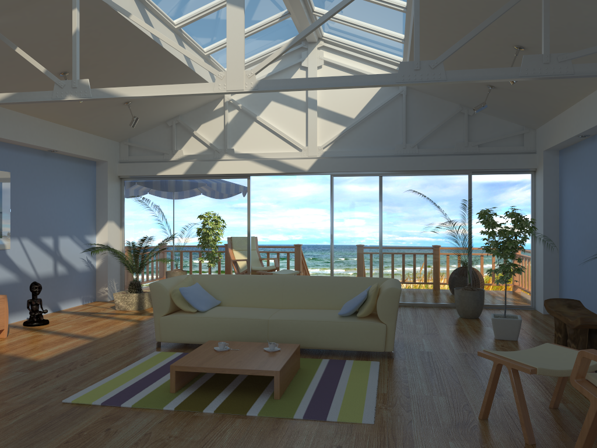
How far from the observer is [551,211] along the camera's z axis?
6958 millimetres

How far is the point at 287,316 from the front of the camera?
486cm

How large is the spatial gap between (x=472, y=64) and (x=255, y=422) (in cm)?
452

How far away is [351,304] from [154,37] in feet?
11.9

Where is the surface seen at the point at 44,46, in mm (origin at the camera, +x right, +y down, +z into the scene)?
(-2488, -1740, 5066)

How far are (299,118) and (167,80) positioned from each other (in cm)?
211

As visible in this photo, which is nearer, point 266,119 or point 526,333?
point 526,333

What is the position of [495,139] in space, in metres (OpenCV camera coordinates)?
(2.82, -1.21, 7.41)

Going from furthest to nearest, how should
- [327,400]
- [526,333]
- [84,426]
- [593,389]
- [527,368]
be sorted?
1. [526,333]
2. [327,400]
3. [84,426]
4. [527,368]
5. [593,389]

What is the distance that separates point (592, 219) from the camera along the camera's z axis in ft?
19.0

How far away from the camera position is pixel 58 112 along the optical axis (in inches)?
259

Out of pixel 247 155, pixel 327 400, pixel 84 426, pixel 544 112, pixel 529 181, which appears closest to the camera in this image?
pixel 84 426

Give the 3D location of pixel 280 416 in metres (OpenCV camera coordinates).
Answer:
(-0.11, 1.21, 3.24)

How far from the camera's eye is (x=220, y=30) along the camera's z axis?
22.1 ft

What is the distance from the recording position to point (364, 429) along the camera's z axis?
3068 mm

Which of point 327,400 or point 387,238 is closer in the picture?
point 327,400

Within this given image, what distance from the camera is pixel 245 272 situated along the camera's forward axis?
26.8 ft

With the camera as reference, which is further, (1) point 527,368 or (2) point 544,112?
(2) point 544,112

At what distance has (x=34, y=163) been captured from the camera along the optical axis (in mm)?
6742

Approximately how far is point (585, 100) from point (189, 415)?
16.4ft

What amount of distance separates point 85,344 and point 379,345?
2943 mm

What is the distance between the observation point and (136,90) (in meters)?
4.15

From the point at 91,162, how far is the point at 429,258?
537 cm
